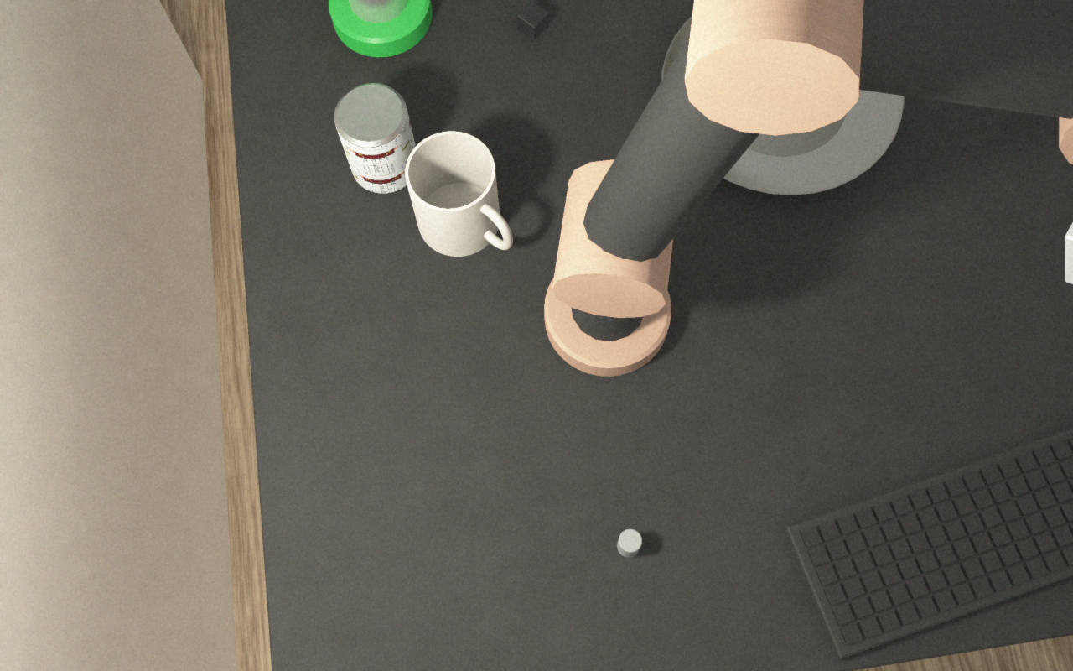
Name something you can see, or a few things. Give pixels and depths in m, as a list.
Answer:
- cylinder [629,543]: 1.058 m
- can [375,136]: 1.122 m

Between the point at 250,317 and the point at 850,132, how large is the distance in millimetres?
677

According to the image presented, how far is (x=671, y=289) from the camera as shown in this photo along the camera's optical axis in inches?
46.47

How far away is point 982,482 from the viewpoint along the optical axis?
109.0 centimetres

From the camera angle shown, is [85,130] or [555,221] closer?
[555,221]

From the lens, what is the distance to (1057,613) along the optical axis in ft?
3.489

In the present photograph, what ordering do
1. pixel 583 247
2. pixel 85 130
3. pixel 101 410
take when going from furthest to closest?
pixel 85 130 > pixel 101 410 > pixel 583 247

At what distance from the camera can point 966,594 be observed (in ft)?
3.459

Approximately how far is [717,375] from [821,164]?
0.870 feet

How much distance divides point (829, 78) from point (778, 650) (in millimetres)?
621

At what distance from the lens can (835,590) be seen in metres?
1.057

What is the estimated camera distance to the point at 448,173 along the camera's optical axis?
1.198 m

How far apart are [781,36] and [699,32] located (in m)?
0.054

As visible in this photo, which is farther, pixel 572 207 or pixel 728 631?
pixel 728 631

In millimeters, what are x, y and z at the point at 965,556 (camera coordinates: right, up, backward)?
(407, -210, -1066)

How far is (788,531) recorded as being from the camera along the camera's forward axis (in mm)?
1081

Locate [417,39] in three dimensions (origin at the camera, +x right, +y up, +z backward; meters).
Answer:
(-0.136, 0.336, -1.275)

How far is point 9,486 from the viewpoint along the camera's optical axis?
1139 mm
